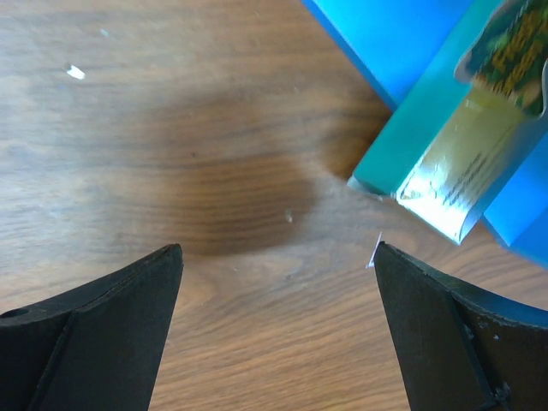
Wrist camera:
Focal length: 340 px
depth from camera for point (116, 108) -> around 15.0 cm
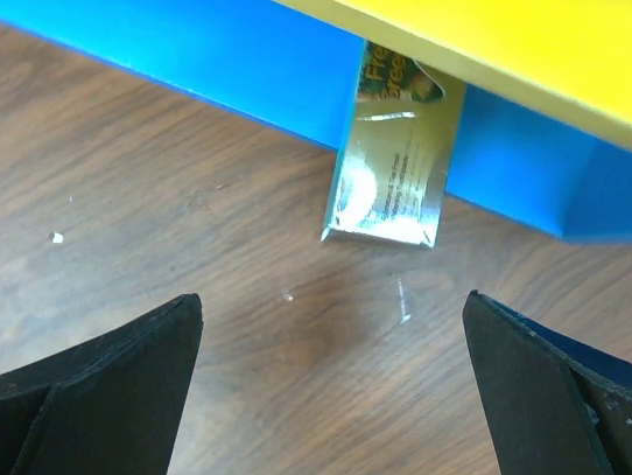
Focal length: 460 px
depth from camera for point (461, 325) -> around 24.9 cm
